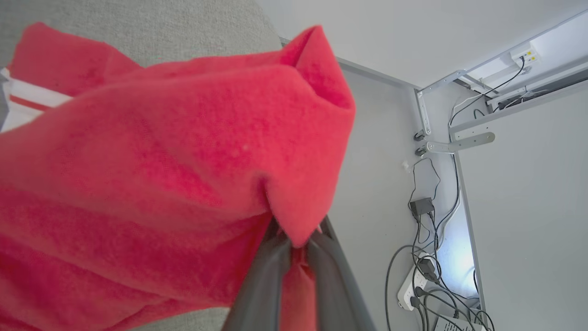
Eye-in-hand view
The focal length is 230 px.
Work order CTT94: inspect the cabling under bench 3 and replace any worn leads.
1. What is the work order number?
CTT94
2. How far is point (136,41) from where the picture was taken? I need it in millimetres. Digits only.
206
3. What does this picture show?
A gripper holds a bright red cloth above a grey surface, with cables and a power strip visible off to the right.
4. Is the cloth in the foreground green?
No, it is red.
5. how about point (419,314), is it farther than 400 mm from the camera
True or false?
true
6. Would point (91,23) be farther from the viewpoint than the white power strip at (406,290)? True or false?
false
